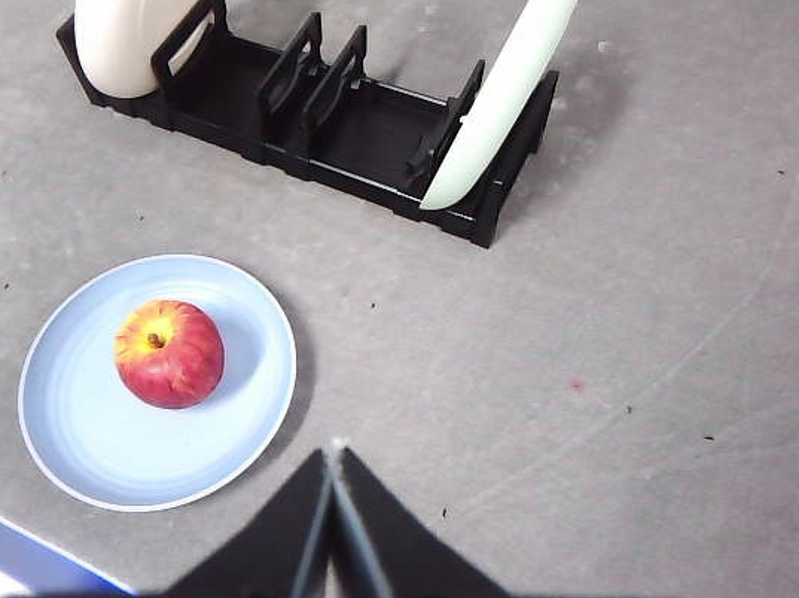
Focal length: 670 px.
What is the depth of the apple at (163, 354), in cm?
43.4
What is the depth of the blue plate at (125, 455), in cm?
46.7
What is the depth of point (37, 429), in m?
0.473
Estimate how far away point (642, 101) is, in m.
0.584
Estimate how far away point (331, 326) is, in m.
0.514
